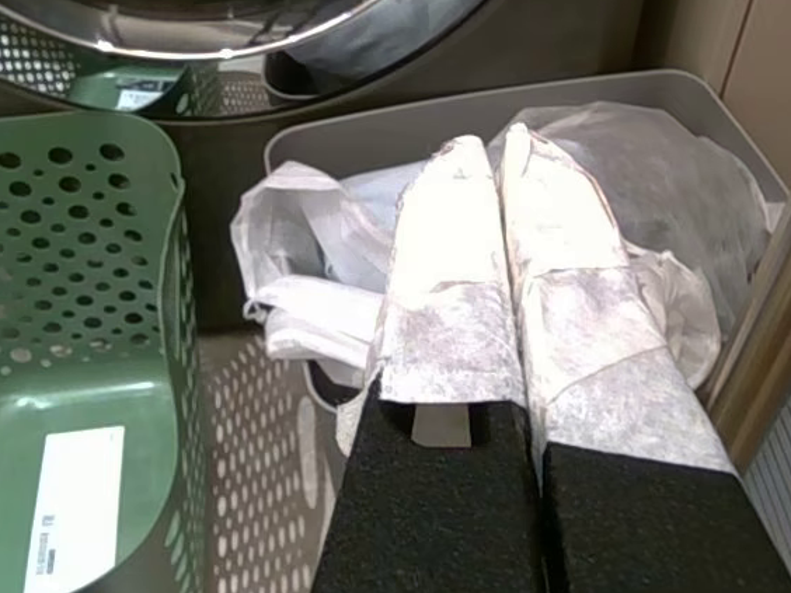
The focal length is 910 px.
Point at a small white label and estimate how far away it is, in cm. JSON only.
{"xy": [72, 512], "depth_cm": 77.5}
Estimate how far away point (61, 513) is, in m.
0.775
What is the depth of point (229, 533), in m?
0.764
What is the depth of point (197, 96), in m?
0.677
